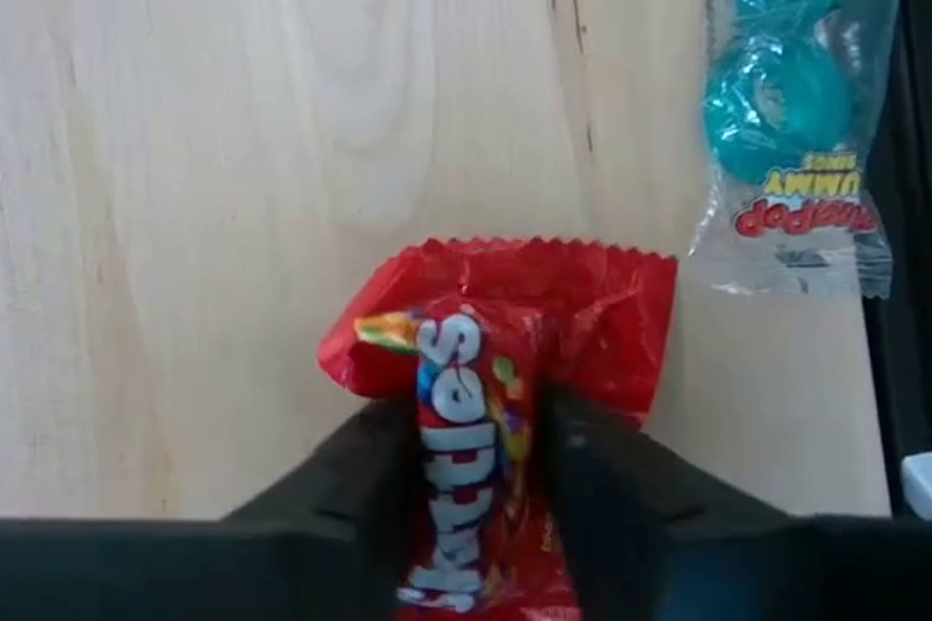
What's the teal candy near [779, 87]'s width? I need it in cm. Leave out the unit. 2.3
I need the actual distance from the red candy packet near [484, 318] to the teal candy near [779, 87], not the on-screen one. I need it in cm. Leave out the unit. 6.2
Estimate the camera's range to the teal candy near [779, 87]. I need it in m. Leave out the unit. 0.089
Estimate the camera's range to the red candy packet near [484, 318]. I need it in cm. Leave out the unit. 8.1
